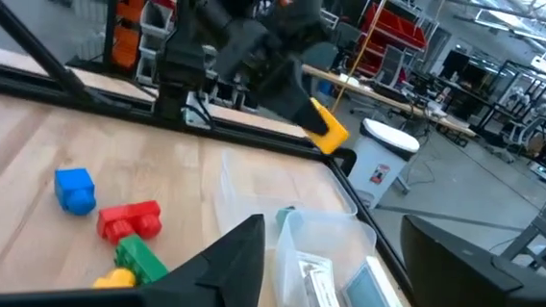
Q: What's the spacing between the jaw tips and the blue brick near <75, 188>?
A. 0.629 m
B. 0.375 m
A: B
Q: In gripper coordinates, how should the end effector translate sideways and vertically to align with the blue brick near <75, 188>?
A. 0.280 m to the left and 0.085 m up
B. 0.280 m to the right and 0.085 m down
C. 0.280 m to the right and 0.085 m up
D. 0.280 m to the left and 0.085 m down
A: D
